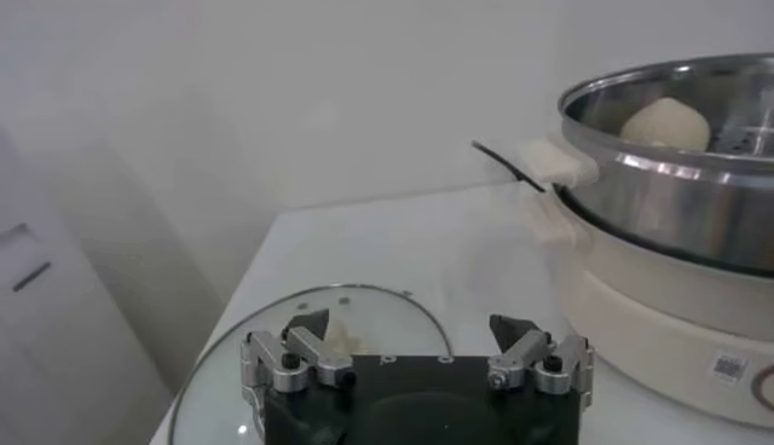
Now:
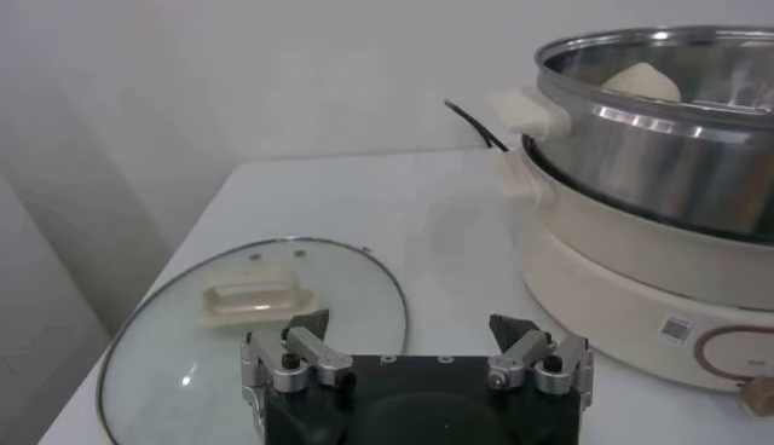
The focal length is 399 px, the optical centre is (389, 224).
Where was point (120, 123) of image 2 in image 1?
[173, 184]
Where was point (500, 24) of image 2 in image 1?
[520, 65]
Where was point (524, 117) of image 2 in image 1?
[553, 168]
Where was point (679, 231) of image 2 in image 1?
[718, 272]
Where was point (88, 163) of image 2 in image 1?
[145, 222]
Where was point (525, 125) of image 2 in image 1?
[555, 174]
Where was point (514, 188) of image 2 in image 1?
[548, 231]
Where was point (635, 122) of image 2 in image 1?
[661, 169]
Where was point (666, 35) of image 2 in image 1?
[689, 67]
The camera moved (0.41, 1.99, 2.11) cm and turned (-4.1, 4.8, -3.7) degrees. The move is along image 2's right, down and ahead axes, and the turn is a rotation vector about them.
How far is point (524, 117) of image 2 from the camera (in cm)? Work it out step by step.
Match in image 1: (553, 168)
Lens distortion: small
Without the rotation = (553, 168) rotated by (4.1, -4.8, 3.7) degrees = (521, 150)
Parallax in y = 150 - 117 = 33 px
Pixels from centre = 150 - 224 = -74 px
Depth = (focal length * move down - pixels from centre * move ahead) / parallax = (399 * 1.99 - (-74) * 2.11) / 33 = (794.01 - (-156.14)) / 33 = 950.15 / 33 = 28.8 cm
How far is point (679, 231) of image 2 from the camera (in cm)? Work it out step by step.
Match in image 1: (718, 272)
Lens distortion: small
Without the rotation = (718, 272) rotated by (4.1, -4.8, 3.7) degrees = (661, 260)
Parallax in y = 260 - 231 = 29 px
Pixels from centre = 260 - 224 = 36 px
Depth = (focal length * move down - pixels from centre * move ahead) / parallax = (399 * 1.99 - 36 * 2.11) / 29 = (794.01 - 75.96) / 29 = 718.05 / 29 = 24.8 cm
